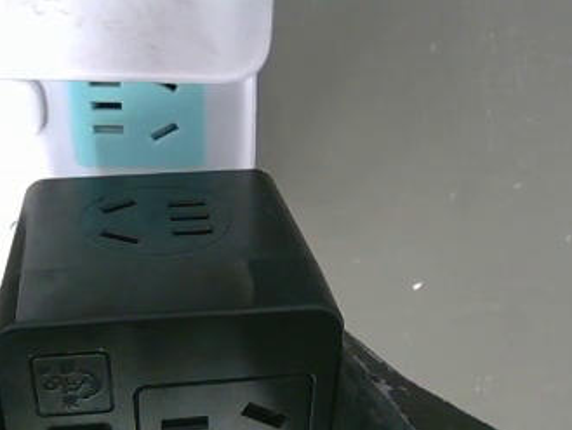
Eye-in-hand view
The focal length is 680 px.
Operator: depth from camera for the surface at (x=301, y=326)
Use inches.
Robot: 4.4 in
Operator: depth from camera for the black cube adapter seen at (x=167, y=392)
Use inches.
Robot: 4.4 in
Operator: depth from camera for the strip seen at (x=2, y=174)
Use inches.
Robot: 7.0 in
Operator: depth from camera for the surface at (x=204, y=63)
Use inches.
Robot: 4.1 in
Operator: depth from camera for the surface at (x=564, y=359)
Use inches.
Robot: 9.9 in
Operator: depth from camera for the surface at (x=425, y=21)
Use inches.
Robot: 7.5 in
